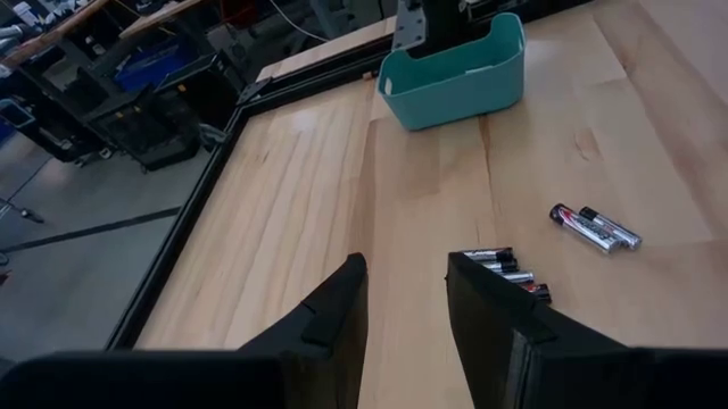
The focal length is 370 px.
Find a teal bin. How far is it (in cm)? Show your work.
Position in the image: (451, 85)
Endpoints: (387, 101), (523, 53)
Size in pixels = √((523 − 387)² + (101 − 53)²) = 144 px
True size ≈ 13.7 cm
Distance = focal length × true size / size in pixels = 370 × 13.7 / 144 = 35.2 cm
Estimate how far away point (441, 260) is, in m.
0.307
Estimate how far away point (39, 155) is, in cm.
410.7
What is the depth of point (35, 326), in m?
2.141
